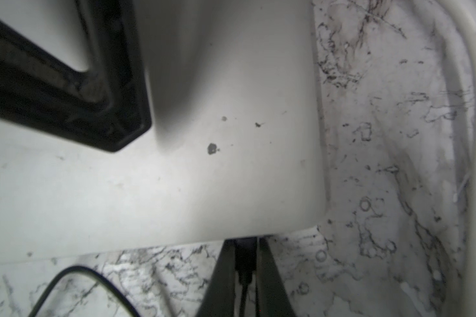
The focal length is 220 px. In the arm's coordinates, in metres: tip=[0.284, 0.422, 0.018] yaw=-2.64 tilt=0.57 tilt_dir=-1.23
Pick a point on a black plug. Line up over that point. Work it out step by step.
Black plug: at (245, 259)
Going straight down, the gripper lands at: (248, 255)
Error right in the picture ~ -0.002 m
Error up in the picture ~ 0.000 m
Picture right, in the arm's axes = (cos(yaw), sin(yaw)) = (cos(-2.64), sin(-2.64)) = (-0.877, -0.481)
Picture up, in the arm's axes = (-sin(yaw), cos(yaw)) = (0.481, -0.877)
Move = error right * picture right + error up * picture up = -0.002 * (-0.877, -0.481) + 0.000 * (0.481, -0.877) = (0.002, 0.001) m
New position = tip + move = (0.284, 0.422) + (0.002, 0.001) = (0.286, 0.423) m
Distance to move = sqrt(0.002**2 + 0.001**2) = 0.002 m
Lined up before moving (within 0.02 m)? 0.002 < 0.02, so yes
